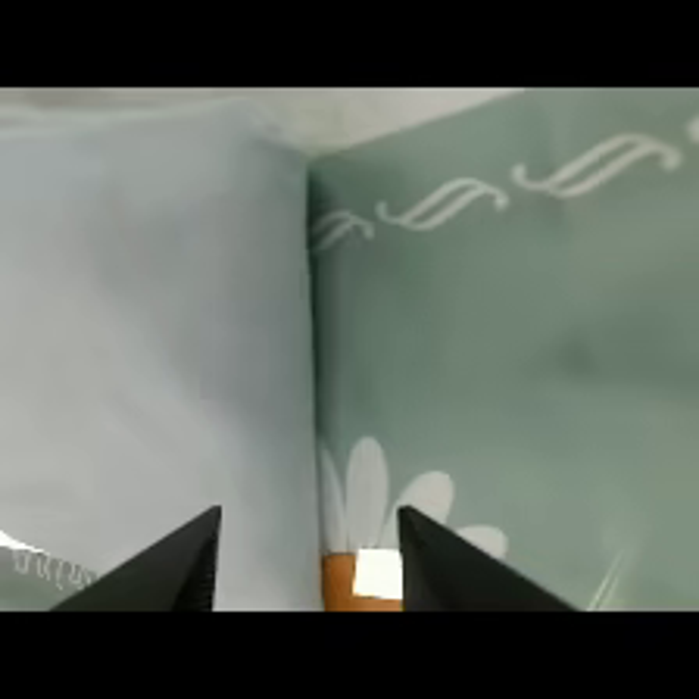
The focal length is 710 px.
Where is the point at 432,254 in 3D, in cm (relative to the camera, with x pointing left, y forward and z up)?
(-3.2, 17.9, 3.4)

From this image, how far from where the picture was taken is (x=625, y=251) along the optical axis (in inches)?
5.99

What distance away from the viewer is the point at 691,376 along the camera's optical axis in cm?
15.3

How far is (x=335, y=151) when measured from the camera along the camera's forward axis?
0.185 m

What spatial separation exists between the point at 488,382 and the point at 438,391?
0.015 m

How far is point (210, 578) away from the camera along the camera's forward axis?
0.588 ft

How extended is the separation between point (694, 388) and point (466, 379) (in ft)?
0.172

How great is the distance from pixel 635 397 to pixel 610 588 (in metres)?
0.053

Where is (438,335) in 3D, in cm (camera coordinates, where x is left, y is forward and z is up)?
(-3.5, 18.6, 1.4)

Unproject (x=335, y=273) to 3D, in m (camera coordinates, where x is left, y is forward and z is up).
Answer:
(-0.009, 0.199, 0.032)

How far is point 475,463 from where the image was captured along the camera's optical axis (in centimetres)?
19.2

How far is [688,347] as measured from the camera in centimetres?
15.1

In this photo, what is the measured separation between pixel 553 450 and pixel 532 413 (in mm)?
11

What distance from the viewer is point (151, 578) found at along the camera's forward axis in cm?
14.3

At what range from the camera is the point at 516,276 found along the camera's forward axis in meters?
0.168

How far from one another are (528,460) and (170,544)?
9.2 centimetres

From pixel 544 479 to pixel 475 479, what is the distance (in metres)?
0.019

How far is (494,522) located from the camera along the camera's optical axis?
0.195 metres
